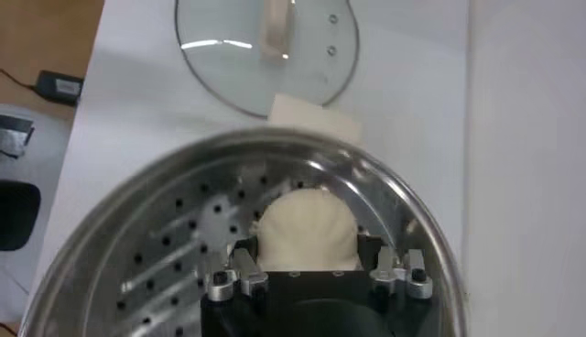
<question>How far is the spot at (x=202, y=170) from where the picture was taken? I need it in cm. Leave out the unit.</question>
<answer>26.3</answer>
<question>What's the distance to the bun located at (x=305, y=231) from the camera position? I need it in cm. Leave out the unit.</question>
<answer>21.7</answer>
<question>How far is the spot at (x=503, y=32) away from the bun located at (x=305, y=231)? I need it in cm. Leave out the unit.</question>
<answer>53.6</answer>
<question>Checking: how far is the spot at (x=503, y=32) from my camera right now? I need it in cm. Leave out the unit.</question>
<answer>51.4</answer>
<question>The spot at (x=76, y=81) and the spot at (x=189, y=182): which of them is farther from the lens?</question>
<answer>spot at (x=76, y=81)</answer>
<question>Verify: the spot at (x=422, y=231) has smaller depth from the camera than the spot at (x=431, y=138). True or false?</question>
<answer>true</answer>
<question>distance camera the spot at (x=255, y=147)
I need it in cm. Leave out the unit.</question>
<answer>26.8</answer>
